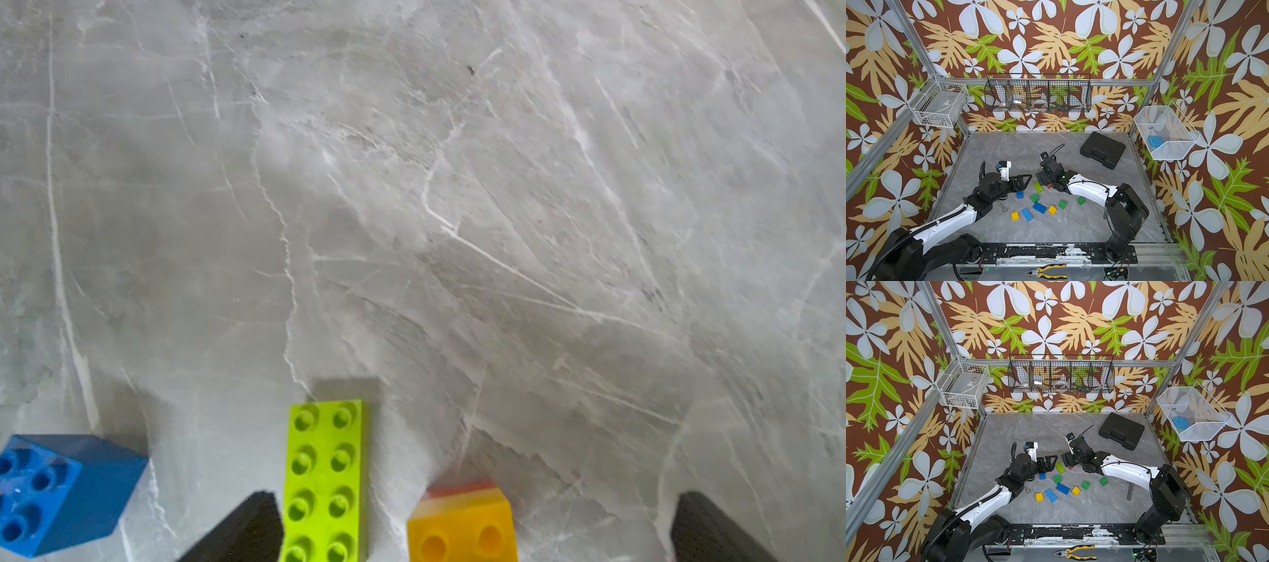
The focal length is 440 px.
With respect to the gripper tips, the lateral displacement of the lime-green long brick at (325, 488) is 64 mm left.
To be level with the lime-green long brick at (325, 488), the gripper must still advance 62 mm.
